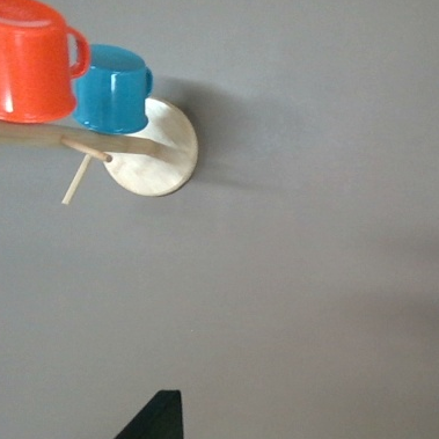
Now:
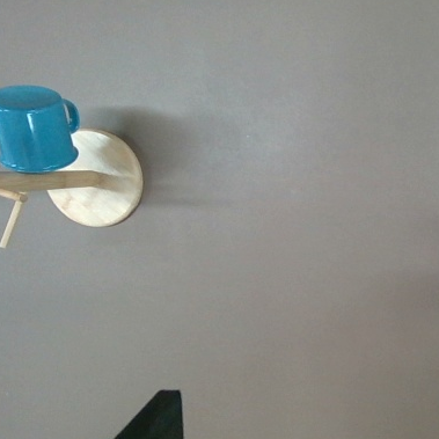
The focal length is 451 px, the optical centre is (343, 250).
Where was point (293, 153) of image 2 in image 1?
[351, 151]
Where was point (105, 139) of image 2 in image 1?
[168, 110]
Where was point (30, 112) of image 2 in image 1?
[115, 74]
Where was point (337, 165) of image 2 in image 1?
[393, 169]
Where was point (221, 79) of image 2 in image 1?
[292, 68]
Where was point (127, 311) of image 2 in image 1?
[160, 283]
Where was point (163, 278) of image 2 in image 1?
[202, 255]
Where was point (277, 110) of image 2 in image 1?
[342, 107]
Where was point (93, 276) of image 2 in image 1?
[131, 243]
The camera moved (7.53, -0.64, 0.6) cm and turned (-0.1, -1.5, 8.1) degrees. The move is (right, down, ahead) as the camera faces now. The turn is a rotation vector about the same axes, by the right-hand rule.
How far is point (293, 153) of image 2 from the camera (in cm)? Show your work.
Match in image 1: (351, 151)
Lens distortion: small
Corrected for the turn = (351, 151) rotated by (0.1, 1.5, -8.1) degrees = (349, 149)
Shift in x = 349 - 293 = 56 px
Pixels from centre = 349 - 343 = 6 px
Depth = (focal length * move right - pixels from centre * move ahead) / shift = (451 * 7.53 - 6 * 0.6) / 56 = (3396.03 - 3.6) / 56 = 3392.43 / 56 = 60.6 cm
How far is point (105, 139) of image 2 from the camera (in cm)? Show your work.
Match in image 1: (168, 110)
Lens distortion: small
Corrected for the turn = (168, 110) rotated by (0.1, 1.5, -8.1) degrees = (164, 136)
Shift in x = 164 - 105 = 59 px
Pixels from centre = 164 - 343 = -179 px
Depth = (focal length * move right - pixels from centre * move ahead) / shift = (451 * 7.53 - (-179) * 0.6) / 59 = (3396.03 - (-107.4)) / 59 = 3503.43 / 59 = 59.4 cm
